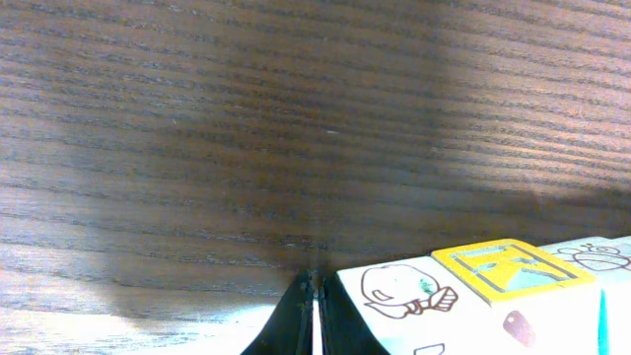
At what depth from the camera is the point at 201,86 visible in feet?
0.26

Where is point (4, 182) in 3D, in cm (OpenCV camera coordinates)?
(-7.7, 0.1, 7.8)

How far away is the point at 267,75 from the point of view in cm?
8.2

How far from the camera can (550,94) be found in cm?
9.6

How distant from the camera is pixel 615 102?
3.95 inches

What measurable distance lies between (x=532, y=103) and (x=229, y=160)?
91 mm

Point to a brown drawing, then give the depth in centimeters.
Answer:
(404,300), 8.3 centimeters

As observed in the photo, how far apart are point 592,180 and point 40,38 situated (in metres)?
0.16

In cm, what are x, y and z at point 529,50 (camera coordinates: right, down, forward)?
(6.2, -3.7, 9.2)

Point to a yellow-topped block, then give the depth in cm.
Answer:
(513, 271), 8.8 cm

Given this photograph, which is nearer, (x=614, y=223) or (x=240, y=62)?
(x=240, y=62)

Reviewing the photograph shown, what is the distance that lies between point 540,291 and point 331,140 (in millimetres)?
66

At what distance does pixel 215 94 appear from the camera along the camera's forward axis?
81 millimetres

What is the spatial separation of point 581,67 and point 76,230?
0.15m

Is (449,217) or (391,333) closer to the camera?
(391,333)

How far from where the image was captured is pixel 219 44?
0.08m

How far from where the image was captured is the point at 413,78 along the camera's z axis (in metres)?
0.09

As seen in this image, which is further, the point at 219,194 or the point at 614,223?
the point at 614,223

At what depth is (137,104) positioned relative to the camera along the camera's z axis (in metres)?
0.08
